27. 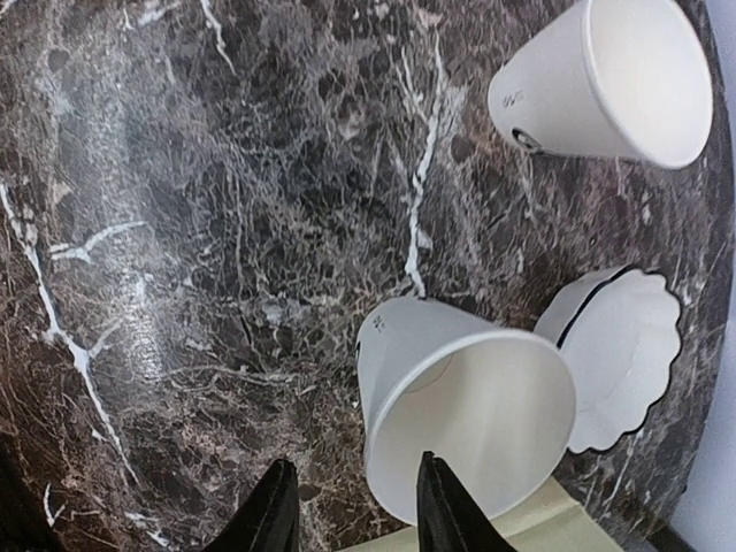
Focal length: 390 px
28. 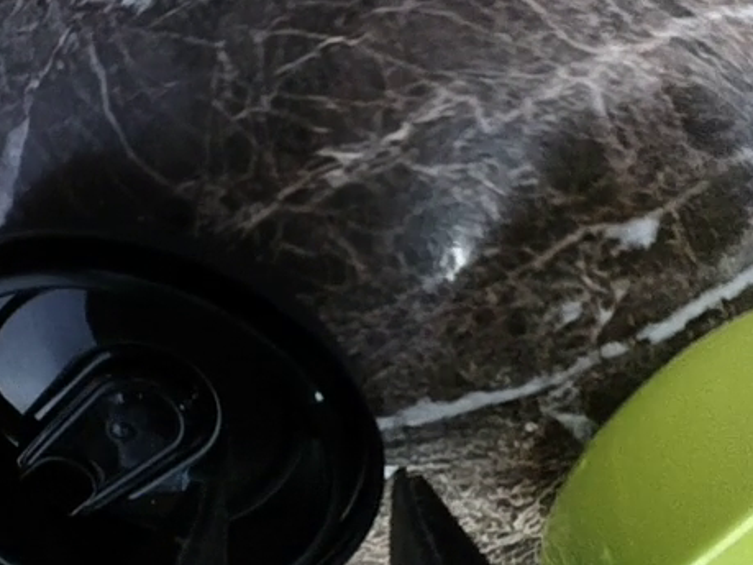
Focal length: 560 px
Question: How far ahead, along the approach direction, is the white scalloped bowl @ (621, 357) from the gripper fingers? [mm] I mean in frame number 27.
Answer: 145 millimetres

